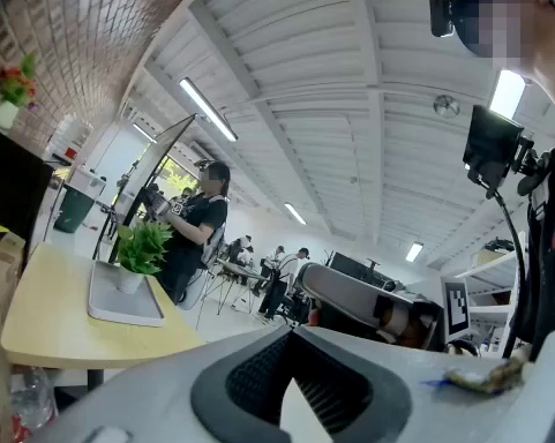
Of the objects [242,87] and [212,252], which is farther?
[242,87]

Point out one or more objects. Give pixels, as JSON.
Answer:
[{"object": "plant", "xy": [144, 249]}]

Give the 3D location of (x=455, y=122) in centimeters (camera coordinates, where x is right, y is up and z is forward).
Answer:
(159.6, 100.1, 101.8)

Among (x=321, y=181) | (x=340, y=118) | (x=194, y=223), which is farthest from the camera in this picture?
(x=321, y=181)

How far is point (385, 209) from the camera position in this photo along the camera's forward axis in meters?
2.94

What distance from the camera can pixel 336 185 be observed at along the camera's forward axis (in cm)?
325.9

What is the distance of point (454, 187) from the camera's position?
1.57m

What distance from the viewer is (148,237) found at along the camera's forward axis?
1.992ft

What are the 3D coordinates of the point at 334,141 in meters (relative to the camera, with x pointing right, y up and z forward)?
(0.768, 1.159, 2.295)

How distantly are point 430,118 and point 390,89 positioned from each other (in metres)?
0.57

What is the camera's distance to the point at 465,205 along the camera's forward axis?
5.286 ft

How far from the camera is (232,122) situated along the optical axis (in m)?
3.09

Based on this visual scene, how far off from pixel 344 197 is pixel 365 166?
117.8cm

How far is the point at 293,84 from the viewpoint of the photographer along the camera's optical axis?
1797 mm

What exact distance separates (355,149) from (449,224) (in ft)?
6.88

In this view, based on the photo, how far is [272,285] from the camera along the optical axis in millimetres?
3135

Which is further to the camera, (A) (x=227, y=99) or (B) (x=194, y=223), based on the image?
(A) (x=227, y=99)

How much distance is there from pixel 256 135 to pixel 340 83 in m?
1.94
